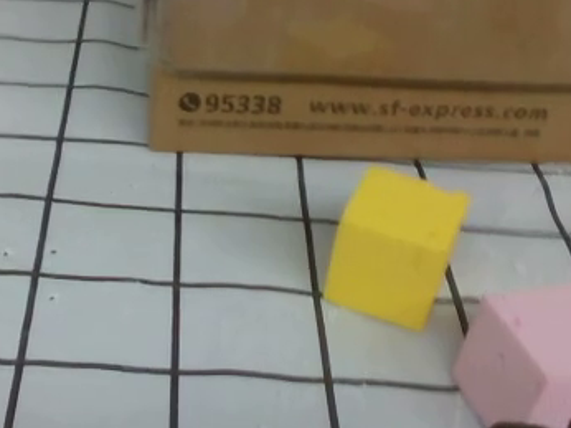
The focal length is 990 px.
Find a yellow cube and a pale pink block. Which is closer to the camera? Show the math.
Yellow cube: pixel (398, 228), depth: about 32.1 cm
Pale pink block: pixel (548, 357), depth: about 28.2 cm
Comparison: 28.2 < 32.1
Answer: pale pink block
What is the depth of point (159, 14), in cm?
36.2
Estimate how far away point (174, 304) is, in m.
0.34
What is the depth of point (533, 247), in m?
0.38
